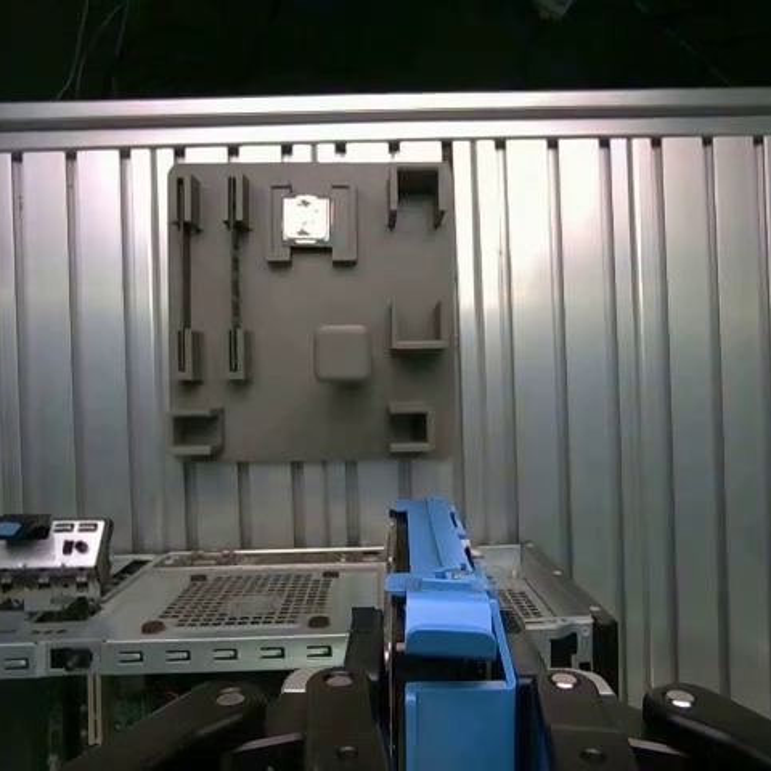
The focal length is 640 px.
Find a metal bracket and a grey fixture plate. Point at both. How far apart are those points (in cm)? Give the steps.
Metal bracket: at (18, 546), depth ≈ 33.4 cm
Grey fixture plate: at (315, 304), depth ≈ 45.9 cm
Difference across the image ≈ 20.4 cm
Depth difference = 45.9 - 33.4 = 12.5 cm
Total distance = sqrt(difference across the image^2 + depth difference^2) = sqrt(20.4^2 + 12.5^2) = 23.9 cm
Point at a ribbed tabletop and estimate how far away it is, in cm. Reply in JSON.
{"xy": [686, 402], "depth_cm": 47.5}
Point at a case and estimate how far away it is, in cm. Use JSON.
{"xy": [285, 604], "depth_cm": 34.0}
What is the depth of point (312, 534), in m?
0.467
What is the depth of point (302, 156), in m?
0.466
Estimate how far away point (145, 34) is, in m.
1.288
